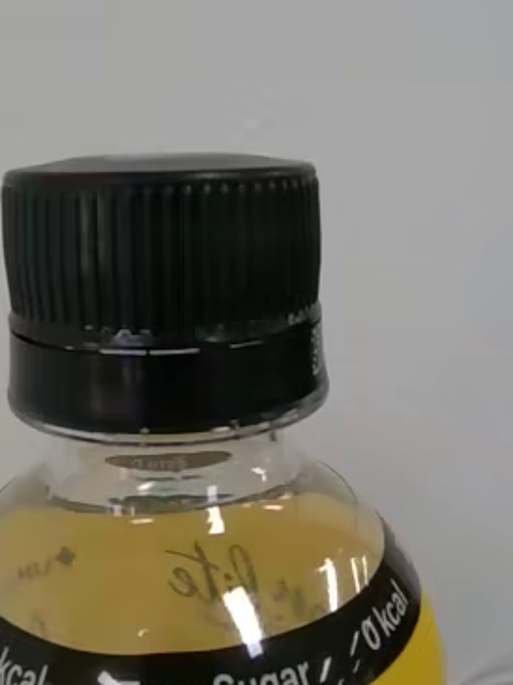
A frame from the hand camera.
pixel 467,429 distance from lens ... 314mm
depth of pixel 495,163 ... 297mm
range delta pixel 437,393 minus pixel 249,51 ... 45mm
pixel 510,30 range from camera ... 295mm
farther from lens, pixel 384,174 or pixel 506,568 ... pixel 506,568
